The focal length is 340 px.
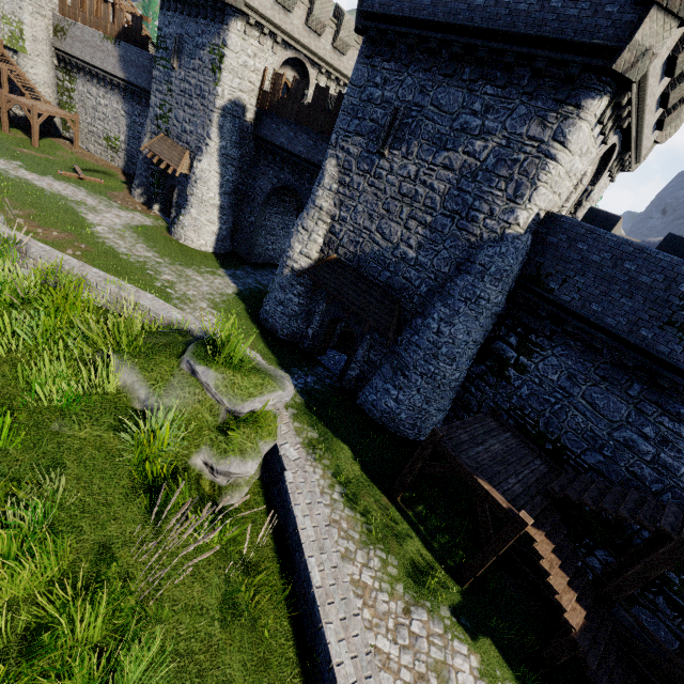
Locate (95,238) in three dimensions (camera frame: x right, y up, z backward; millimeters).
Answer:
(-14676, 6144, -20375)

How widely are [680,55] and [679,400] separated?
10.0 meters

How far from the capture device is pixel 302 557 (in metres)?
4.57

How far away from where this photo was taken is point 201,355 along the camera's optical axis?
225 inches

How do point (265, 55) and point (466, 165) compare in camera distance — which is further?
point (265, 55)

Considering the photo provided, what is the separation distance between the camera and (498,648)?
28.6 feet

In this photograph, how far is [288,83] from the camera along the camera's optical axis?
2406 cm

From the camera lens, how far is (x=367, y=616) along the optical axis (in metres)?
8.39

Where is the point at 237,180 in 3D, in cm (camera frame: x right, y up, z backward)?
(-752, 1169, -2469)

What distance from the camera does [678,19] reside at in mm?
8539

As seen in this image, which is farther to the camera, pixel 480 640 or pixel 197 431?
pixel 480 640

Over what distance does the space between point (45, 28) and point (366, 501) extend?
155 feet

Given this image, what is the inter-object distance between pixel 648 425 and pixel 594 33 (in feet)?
37.5

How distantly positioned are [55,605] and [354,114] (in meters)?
17.4

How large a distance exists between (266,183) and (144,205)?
39.3 feet

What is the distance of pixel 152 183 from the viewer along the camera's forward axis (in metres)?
27.9

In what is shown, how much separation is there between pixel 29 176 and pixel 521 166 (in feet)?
104

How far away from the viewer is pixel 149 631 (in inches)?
127

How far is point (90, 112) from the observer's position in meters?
32.9

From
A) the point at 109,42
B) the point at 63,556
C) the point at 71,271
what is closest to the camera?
the point at 63,556

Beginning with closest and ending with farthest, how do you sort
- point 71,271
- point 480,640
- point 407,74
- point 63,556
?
1. point 63,556
2. point 71,271
3. point 480,640
4. point 407,74

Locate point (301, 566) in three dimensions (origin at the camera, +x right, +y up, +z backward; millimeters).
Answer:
(-535, -3004, -4566)
